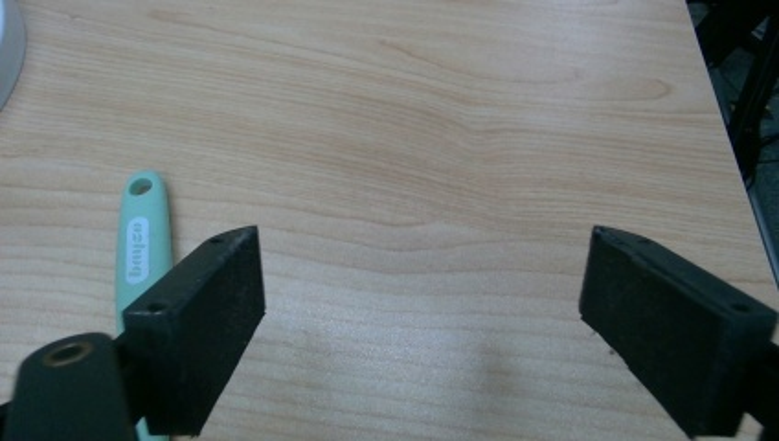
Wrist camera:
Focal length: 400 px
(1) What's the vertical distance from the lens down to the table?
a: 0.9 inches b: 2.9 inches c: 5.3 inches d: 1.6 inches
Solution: c
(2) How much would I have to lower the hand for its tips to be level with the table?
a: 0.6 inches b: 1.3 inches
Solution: b
